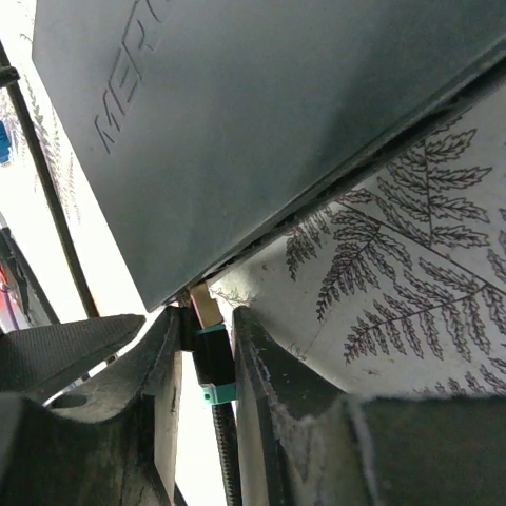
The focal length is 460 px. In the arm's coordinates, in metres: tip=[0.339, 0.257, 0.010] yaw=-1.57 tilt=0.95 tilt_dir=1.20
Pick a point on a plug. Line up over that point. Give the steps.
Plug: pixel (215, 371)
Going straight down, the gripper lands at: (233, 302)
Error right in the image ≈ 0.018 m (measured parallel to the ground, though from here the point appears left of the landing spot)
Error up in the image ≈ -0.003 m
Image right, in the arm's axes = (cos(yaw), sin(yaw)) = (cos(-1.57), sin(-1.57)) = (0.001, -1.000)
Image up, in the arm's axes = (-sin(yaw), cos(yaw)) = (1.000, 0.001)
Move = error right × image right + error up × image up = 0.018 × (0.001, -1.000) + (-0.003) × (1.000, 0.001) = (-0.003, -0.018) m
New position = tip + move = (0.339, 0.257) + (-0.003, -0.018) = (0.336, 0.239) m
Distance to move = √((-0.003)² + (-0.018)²) = 0.018 m
Lined up before the move (within 0.02 m)? 0.018 < 0.02, so yes
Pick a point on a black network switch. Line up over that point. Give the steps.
Black network switch: pixel (309, 116)
Going straight down, the gripper lands at: (233, 302)
Error right in the image ≈ 0.047 m
Error up in the image ≈ 0.077 m
Image right, in the arm's axes = (cos(yaw), sin(yaw)) = (cos(-1.57), sin(-1.57)) = (0.001, -1.000)
Image up, in the arm's axes = (-sin(yaw), cos(yaw)) = (1.000, 0.001)
Move = error right × image right + error up × image up = 0.047 × (0.001, -1.000) + 0.077 × (1.000, 0.001) = (0.077, -0.047) m
New position = tip + move = (0.339, 0.257) + (0.077, -0.047) = (0.416, 0.210) m
Distance to move = √(0.077² + (-0.047)²) = 0.090 m
Lined up before the move (within 0.02 m)? 0.090 ≥ 0.02, so no
